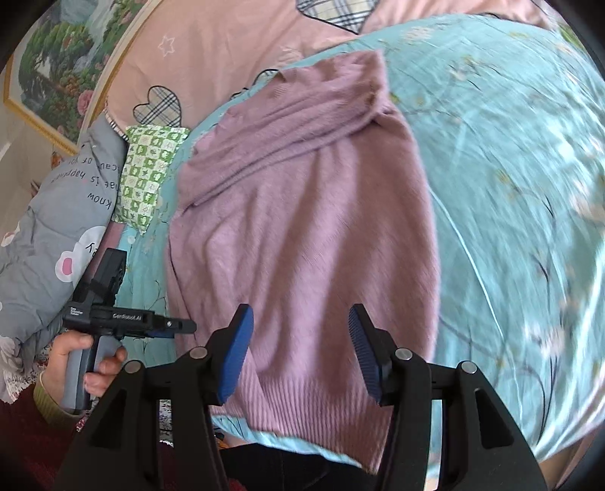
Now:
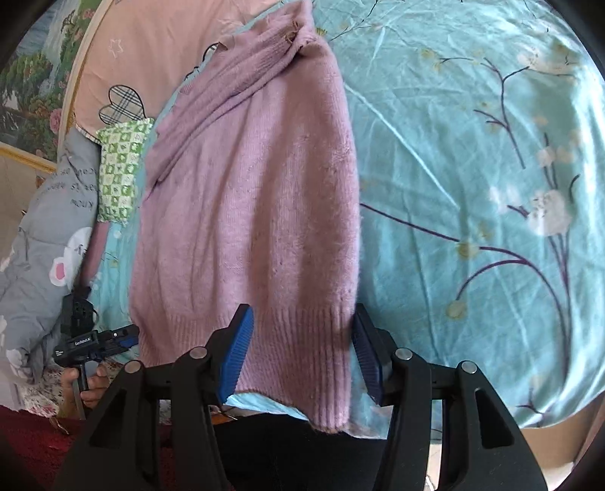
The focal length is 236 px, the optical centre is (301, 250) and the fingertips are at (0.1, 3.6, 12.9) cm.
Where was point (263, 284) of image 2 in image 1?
[334, 361]
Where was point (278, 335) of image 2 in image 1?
[347, 404]
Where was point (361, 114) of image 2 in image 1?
[444, 228]
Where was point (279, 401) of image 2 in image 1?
[328, 448]
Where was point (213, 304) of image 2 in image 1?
[276, 367]
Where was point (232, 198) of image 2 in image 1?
[307, 271]
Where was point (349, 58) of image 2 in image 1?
[430, 151]
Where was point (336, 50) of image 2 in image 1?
[416, 134]
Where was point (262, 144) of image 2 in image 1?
[338, 219]
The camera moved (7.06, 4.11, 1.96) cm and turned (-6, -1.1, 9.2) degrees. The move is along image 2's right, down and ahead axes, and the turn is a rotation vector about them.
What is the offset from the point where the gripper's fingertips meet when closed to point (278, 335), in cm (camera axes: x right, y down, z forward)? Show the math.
Match in image 1: (347, 404)
Lens distortion: too large to triangulate
Depth ≈ 14.2 cm
Right of the camera ≈ -1.4 cm
Down from the camera ≈ 5.4 cm
Offset = (right, down, depth) − fingertips = (-1.4, 5.4, 14.2) − (0.1, 3.6, 12.9) = (-1.5, 1.8, 1.3) cm
If I closed now, would that point be between the fingertips? no
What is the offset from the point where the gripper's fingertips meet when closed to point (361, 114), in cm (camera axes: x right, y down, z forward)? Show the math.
Match in image 1: (444, 228)
Lens distortion: too large to triangulate
Depth ≈ 13.6 cm
Right of the camera ≈ 4.1 cm
Down from the camera ≈ -9.2 cm
Offset = (right, down, depth) − fingertips = (4.1, -9.2, 13.6) − (0.1, 3.6, 12.9) = (4.0, -12.8, 0.7) cm
If I closed now, would that point be between the fingertips? no
